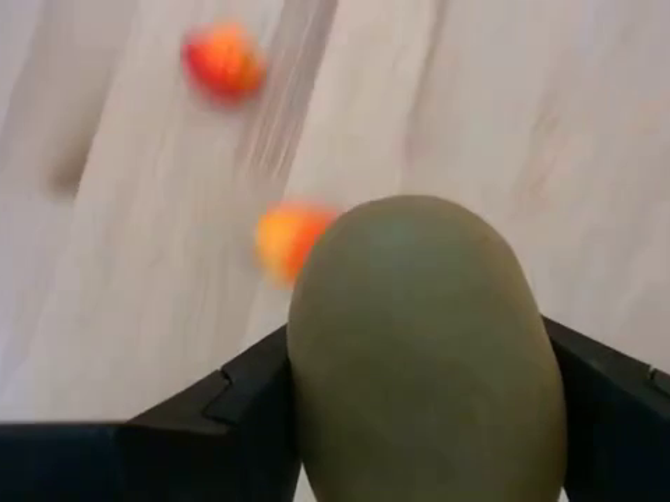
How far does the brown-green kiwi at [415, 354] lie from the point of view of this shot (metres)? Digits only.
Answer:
0.071
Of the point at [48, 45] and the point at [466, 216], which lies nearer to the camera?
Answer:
point at [466, 216]
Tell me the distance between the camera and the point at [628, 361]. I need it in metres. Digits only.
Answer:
0.073
